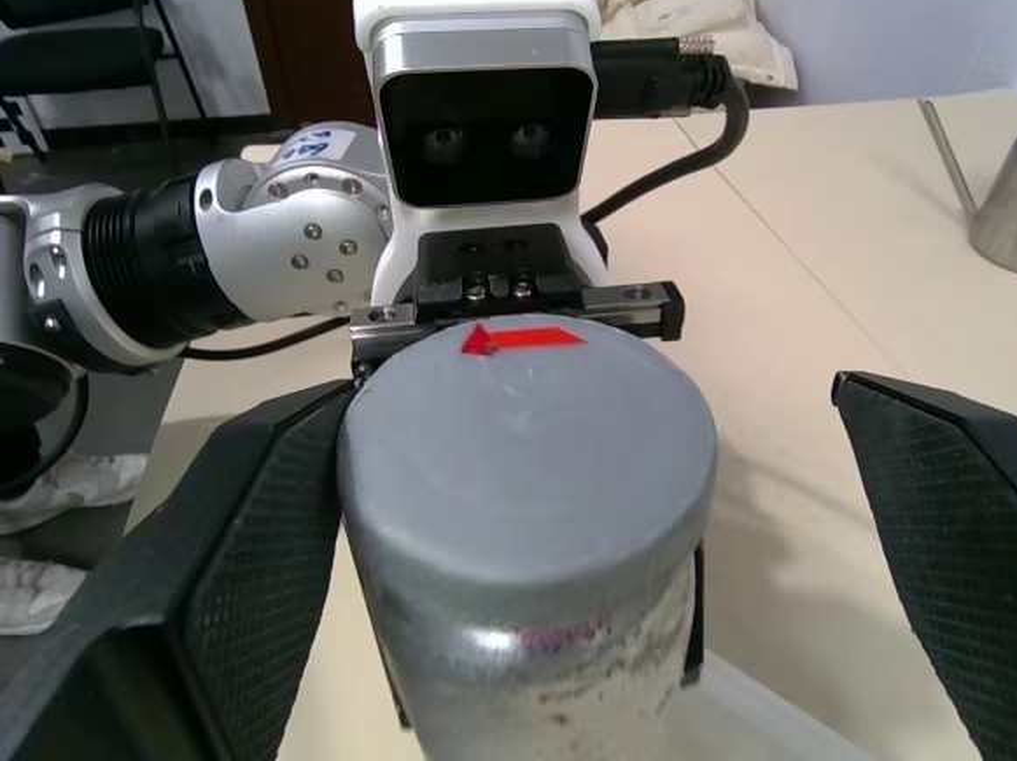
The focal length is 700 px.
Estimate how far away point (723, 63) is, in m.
0.152
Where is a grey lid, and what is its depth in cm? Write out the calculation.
Pixel: (527, 485)
Edge pixels: (340, 469), (715, 469)
Size in the image = 715 - 340 = 375 px
Physical size ≈ 4.4 cm
Distance from the camera = focal length · physical size / size in the image = 700 · 4.4 / 375 = 8.2 cm
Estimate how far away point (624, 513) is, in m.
0.076
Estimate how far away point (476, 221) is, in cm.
16.2
